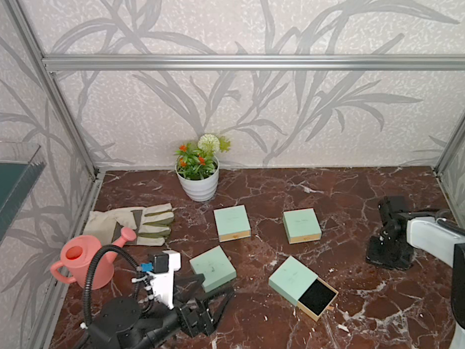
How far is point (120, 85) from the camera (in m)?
1.034
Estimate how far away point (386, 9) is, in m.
0.885
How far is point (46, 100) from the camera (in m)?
1.017
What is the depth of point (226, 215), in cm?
108.1
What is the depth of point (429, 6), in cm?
87.8
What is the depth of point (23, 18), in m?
0.862
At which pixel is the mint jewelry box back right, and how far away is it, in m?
(302, 226), 1.055 m
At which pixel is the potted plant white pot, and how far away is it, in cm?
(205, 189), 109.5 cm
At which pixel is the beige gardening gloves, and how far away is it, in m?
(151, 224), 1.079 m
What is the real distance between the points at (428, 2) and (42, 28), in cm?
93.8
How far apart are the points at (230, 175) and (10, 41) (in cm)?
68.1
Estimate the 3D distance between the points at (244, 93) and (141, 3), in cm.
34.5
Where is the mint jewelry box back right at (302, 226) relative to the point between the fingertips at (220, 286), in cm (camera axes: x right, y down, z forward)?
20.5, -8.8, 37.2
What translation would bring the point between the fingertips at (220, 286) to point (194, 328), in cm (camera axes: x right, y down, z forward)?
-3.5, 4.9, -8.2
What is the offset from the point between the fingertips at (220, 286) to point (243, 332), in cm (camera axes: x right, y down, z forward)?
3.8, 15.8, 20.5
